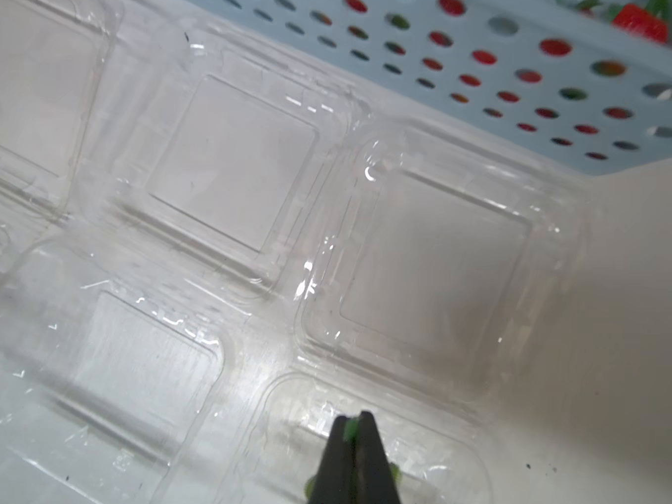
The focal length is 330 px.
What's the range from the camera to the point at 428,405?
160 mm

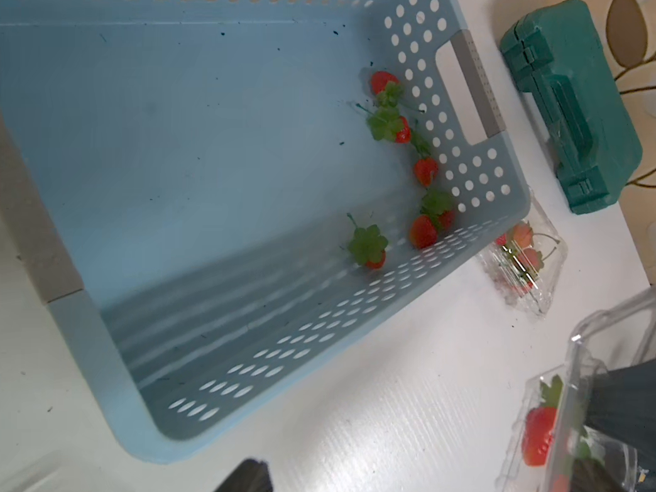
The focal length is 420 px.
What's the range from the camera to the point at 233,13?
300 mm

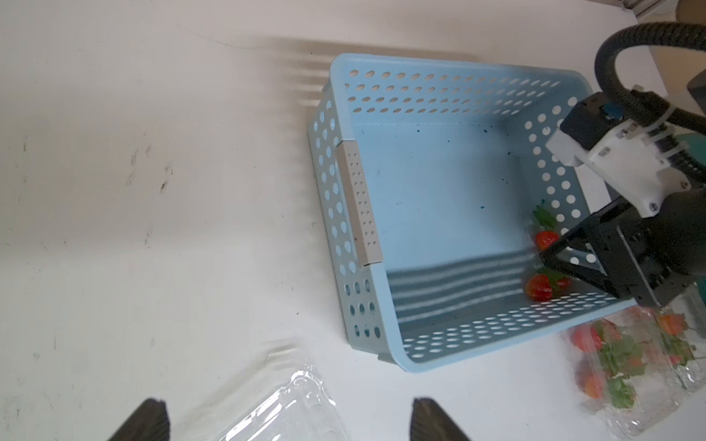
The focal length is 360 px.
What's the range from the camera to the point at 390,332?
228 mm

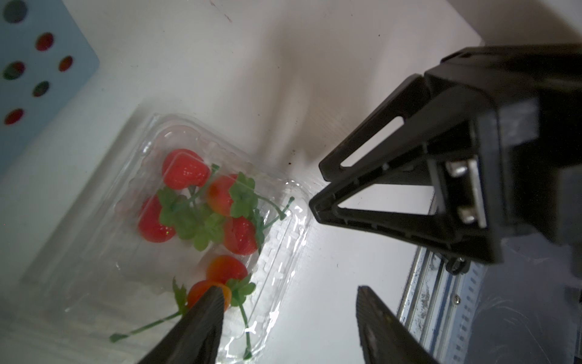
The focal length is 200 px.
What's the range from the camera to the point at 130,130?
120 mm

